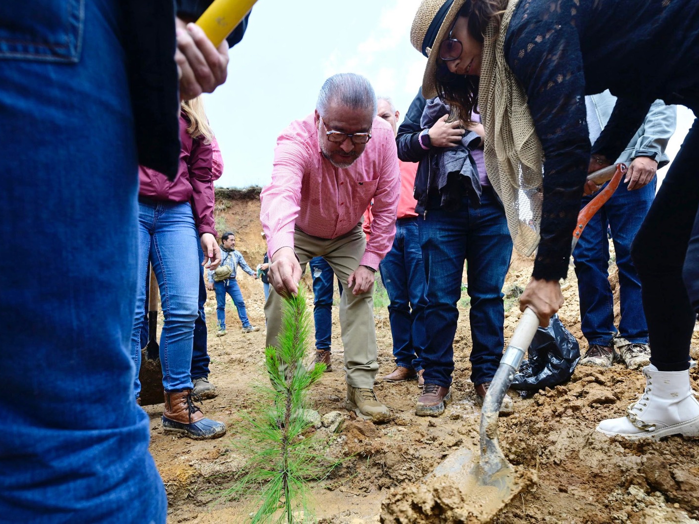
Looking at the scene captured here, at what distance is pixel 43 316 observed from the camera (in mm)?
546

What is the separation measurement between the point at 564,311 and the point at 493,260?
375cm

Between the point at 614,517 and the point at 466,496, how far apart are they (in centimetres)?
48

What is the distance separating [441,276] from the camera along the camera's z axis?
2650mm

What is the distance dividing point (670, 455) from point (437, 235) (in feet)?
4.82

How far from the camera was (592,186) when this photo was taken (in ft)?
6.37

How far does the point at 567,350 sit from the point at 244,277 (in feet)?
43.1

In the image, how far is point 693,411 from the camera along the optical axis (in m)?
1.65

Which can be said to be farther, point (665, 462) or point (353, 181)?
point (353, 181)

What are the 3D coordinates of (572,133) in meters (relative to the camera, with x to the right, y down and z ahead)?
(0.66, -0.38, 1.35)

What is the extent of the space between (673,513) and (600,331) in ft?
5.89

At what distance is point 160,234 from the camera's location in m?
2.26

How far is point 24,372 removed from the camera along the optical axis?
0.54 meters

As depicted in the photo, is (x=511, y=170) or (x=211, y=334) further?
(x=211, y=334)

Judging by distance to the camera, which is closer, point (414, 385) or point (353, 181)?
point (353, 181)

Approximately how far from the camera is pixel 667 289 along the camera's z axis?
1622mm

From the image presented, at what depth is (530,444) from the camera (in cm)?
175

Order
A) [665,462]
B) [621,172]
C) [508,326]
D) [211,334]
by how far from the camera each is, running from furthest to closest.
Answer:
[211,334] > [508,326] > [621,172] > [665,462]

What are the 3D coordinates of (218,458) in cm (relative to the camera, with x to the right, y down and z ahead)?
(-59, 89, 206)

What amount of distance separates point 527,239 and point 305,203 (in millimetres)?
1356

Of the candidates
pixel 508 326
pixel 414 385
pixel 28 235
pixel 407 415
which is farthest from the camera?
pixel 508 326

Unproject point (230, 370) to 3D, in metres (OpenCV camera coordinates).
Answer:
(-1.20, 1.10, 4.64)

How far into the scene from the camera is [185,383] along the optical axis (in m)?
2.29
